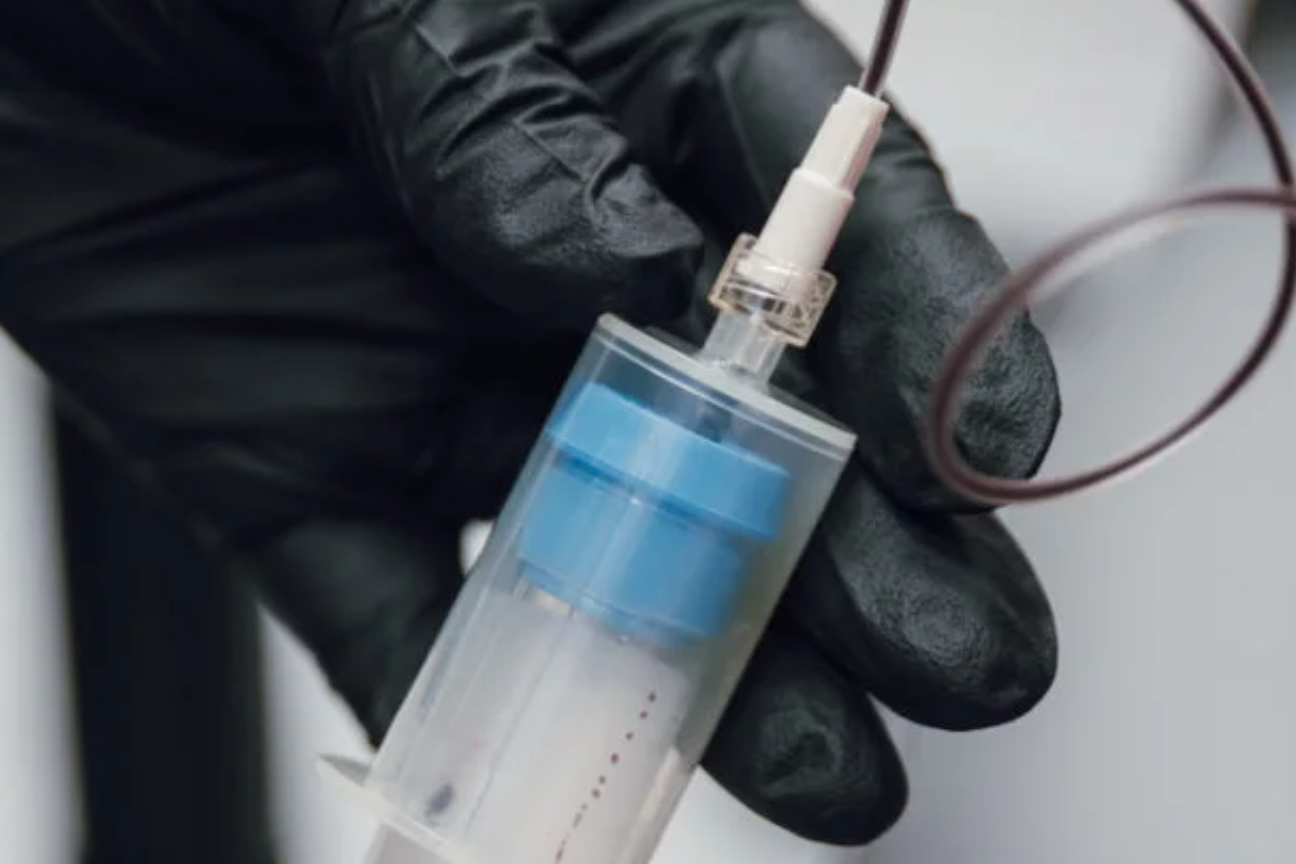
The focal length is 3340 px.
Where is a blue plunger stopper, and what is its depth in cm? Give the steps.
Location: (648, 519)
Opposite edges: (541, 472), (752, 562)
Apparent span = √((752 - 541)² + (562 - 472)²) = 229 px
Real span ≈ 2.2 cm
Distance from the camera = focal length × real span / apparent span = 3340 × 2.2 / 229 = 32.1 cm
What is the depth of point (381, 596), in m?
0.396
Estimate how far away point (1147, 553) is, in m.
0.393
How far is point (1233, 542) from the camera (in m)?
0.390
